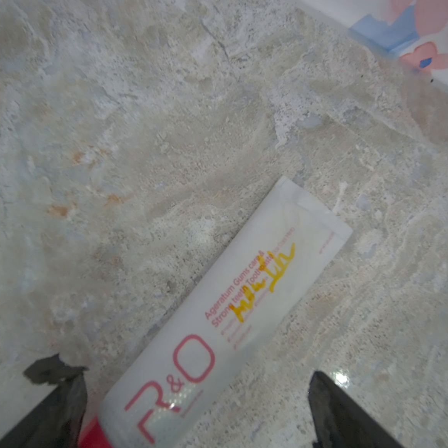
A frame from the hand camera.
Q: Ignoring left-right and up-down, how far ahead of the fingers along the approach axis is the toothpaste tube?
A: 3 centimetres
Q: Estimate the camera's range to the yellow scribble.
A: 14 centimetres
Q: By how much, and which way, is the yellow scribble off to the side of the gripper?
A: Right 4 centimetres
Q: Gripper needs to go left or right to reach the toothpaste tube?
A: Right
